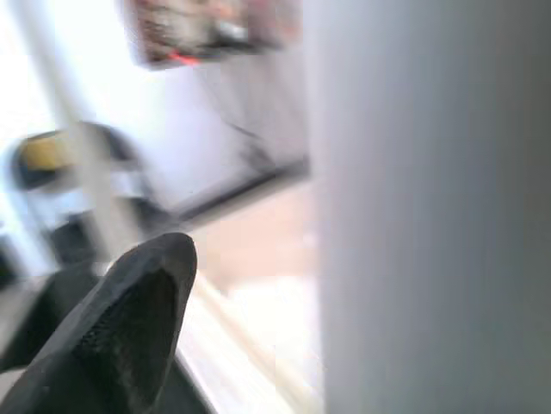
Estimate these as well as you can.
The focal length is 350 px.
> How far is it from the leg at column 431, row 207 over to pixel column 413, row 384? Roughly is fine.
Around 0.04 m.
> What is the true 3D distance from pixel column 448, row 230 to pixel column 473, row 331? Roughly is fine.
Around 0.02 m.
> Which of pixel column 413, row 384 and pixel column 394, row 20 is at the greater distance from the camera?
Pixel column 394, row 20.
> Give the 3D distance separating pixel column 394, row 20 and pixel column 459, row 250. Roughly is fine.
Around 0.07 m.
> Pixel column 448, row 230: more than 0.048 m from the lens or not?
Yes.
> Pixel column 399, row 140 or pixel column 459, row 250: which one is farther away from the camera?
Pixel column 399, row 140.
